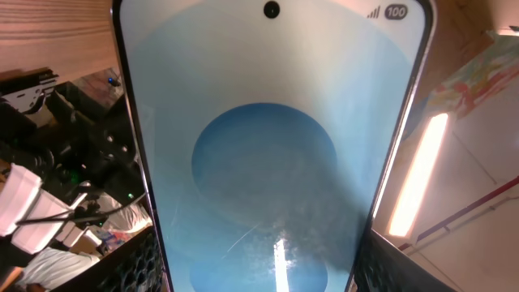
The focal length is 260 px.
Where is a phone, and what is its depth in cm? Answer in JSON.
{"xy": [271, 82], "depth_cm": 6.5}
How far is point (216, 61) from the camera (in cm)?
6.3
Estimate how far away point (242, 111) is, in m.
0.068
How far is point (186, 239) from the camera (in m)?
0.090
